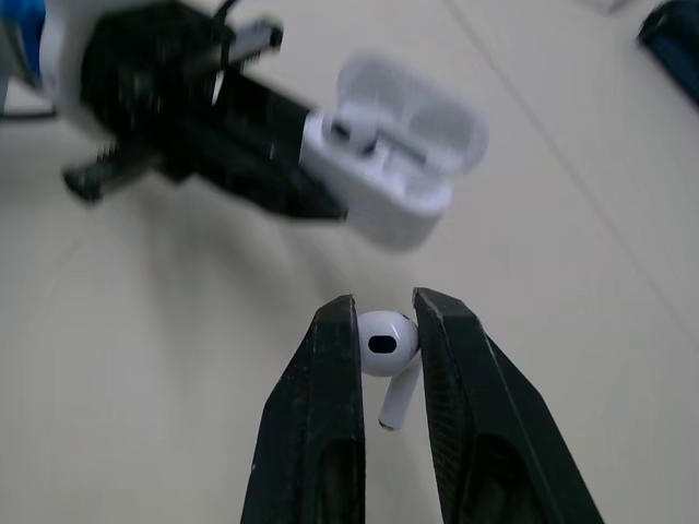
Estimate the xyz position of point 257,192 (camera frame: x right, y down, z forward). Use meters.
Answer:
(-0.031, -0.024, 0.141)

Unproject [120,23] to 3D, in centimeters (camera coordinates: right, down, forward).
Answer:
(-7.5, -7.8, 13.6)

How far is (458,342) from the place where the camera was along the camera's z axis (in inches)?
2.84

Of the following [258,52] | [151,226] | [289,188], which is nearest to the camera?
[289,188]

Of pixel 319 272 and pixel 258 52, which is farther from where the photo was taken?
pixel 319 272

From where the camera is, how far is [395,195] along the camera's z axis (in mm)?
114

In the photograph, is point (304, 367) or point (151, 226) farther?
point (151, 226)

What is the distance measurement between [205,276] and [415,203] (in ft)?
0.503

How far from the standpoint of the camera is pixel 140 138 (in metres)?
0.148

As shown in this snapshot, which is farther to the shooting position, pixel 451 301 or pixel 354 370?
pixel 451 301

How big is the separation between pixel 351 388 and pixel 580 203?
0.336 m

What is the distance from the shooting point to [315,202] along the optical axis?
0.131 meters

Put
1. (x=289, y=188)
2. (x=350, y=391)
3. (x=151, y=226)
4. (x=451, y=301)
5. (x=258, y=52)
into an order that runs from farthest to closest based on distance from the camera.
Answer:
(x=151, y=226)
(x=258, y=52)
(x=289, y=188)
(x=451, y=301)
(x=350, y=391)

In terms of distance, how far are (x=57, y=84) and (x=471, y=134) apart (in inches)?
5.32

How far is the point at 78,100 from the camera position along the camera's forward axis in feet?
0.483

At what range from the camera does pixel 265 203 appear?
14.3 cm

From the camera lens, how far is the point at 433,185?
11.5 centimetres

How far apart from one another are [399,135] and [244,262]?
14.6 cm

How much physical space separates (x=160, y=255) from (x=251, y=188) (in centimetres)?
11.6

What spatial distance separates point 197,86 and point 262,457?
139mm

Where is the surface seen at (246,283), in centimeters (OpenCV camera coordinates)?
(-5.8, 1.1, 23.3)

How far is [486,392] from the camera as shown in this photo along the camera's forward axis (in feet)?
0.209

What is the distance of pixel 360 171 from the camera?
116mm
